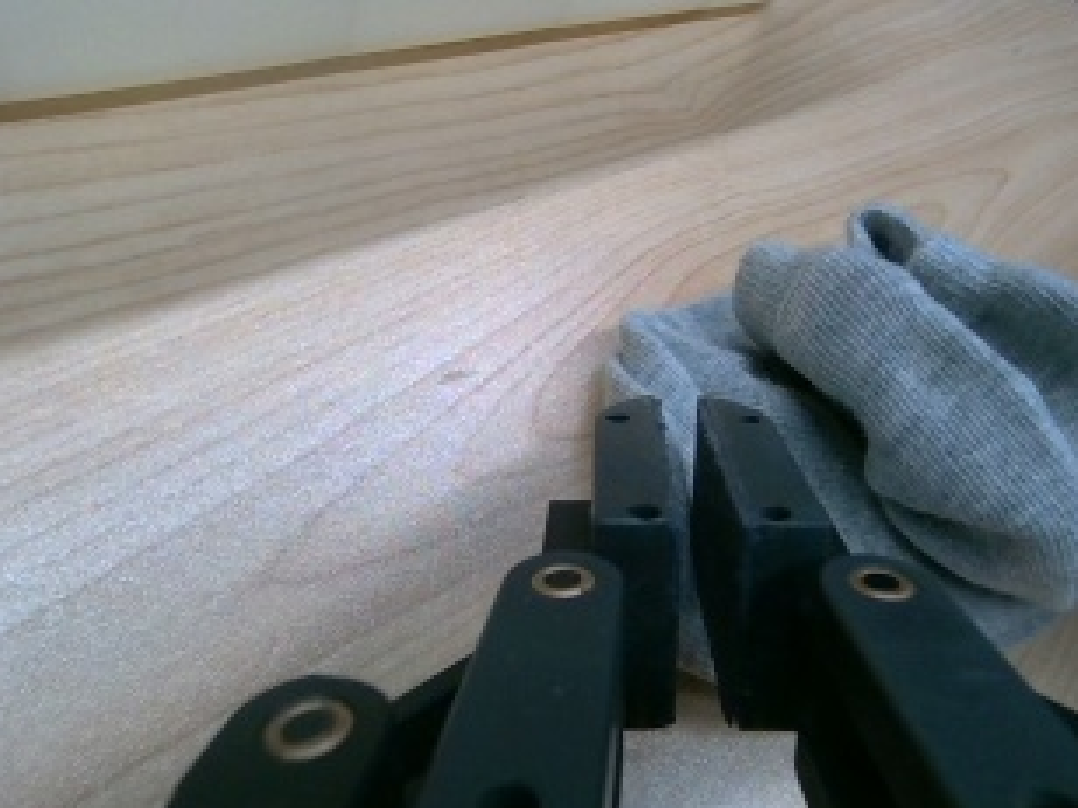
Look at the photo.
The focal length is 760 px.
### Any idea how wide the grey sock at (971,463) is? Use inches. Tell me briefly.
To fit around the grey sock at (971,463), the fingers should spread 0.8 in.

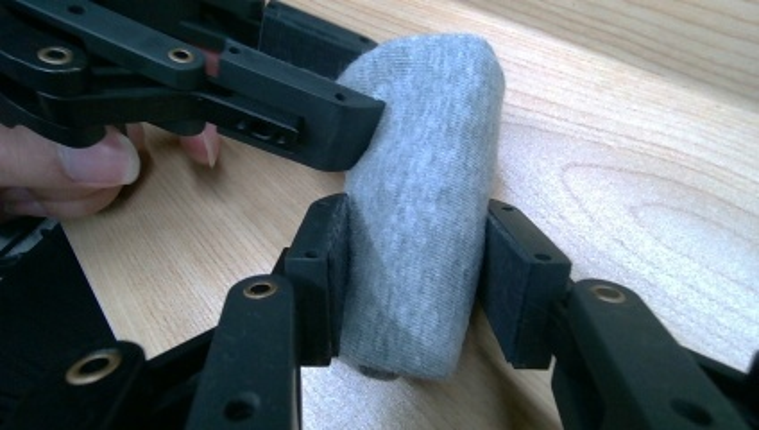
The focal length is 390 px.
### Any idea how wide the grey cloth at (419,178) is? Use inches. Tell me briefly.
To fit around the grey cloth at (419,178), the fingers should spread 1.1 in.

